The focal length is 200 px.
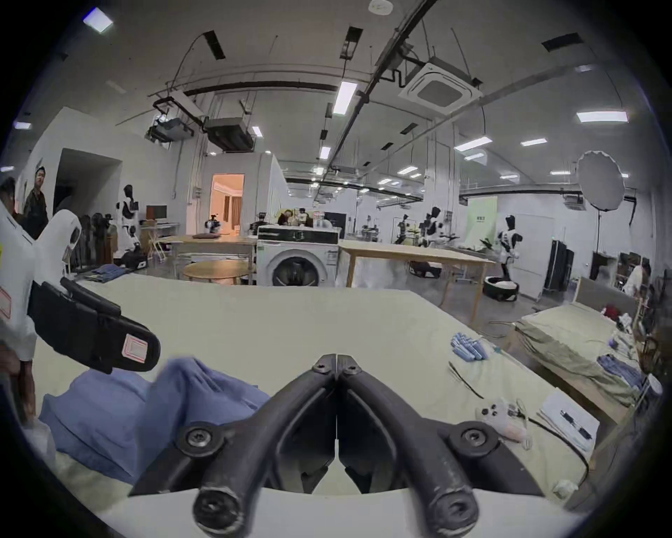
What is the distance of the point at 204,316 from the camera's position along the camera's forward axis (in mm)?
571

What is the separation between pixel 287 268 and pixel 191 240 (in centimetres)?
80.5

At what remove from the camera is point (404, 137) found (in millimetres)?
7076

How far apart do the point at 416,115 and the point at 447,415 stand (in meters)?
7.88

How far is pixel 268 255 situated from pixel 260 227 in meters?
0.20

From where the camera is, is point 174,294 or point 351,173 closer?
point 174,294

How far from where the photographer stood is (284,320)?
2.080 feet

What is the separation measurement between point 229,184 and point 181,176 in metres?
1.81

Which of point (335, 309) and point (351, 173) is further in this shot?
point (351, 173)

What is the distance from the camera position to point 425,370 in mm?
421

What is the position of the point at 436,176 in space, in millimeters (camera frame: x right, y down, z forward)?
(3380, -3099, 5682)

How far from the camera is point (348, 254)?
153.9 centimetres

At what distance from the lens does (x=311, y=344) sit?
20.29 inches

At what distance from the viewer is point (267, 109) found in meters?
5.51

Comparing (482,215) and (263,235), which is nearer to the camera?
(263,235)

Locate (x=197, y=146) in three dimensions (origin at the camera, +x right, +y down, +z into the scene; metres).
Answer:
(-4.200, -3.705, 4.303)

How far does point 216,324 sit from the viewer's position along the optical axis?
538mm

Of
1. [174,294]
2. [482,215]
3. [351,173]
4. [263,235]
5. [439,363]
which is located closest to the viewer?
[439,363]

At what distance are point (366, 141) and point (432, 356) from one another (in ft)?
31.97

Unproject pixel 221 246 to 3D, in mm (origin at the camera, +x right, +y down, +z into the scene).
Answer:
(-864, -174, 1342)

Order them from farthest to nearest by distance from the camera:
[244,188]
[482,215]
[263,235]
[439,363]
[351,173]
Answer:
[351,173] > [244,188] > [482,215] > [263,235] > [439,363]

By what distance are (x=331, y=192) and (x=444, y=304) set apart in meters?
6.77

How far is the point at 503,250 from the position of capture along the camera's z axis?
109.69 inches
